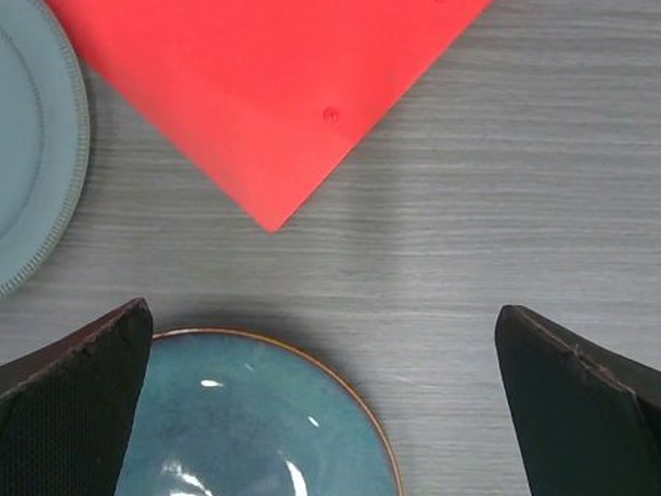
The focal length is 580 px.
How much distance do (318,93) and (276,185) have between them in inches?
2.23

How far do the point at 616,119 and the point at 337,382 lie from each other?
0.730 ft

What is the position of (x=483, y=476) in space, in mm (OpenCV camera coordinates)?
(93, 138, 345)

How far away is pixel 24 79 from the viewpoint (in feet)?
1.061

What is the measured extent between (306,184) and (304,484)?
0.573 feet

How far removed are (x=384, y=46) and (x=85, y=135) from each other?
170 millimetres

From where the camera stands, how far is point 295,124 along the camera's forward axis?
1.066 feet

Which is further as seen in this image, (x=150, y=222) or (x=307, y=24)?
(x=150, y=222)

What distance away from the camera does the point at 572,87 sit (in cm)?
33.3

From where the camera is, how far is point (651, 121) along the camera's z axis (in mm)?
334

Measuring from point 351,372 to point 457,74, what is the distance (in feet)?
0.608

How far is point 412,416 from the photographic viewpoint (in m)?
0.343

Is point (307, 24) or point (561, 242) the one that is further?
point (561, 242)

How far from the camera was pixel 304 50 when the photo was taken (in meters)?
0.319

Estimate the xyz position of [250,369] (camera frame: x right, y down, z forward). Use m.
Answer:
(-0.044, 0.067, 0.319)

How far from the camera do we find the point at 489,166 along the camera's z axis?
33.5 cm

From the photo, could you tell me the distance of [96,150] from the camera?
1.101ft

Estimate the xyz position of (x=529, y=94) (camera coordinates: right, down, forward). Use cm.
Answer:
(11.6, -9.0, 33.3)

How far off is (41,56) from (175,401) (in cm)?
20.5

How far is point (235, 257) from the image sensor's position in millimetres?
339

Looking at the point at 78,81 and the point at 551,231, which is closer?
the point at 78,81
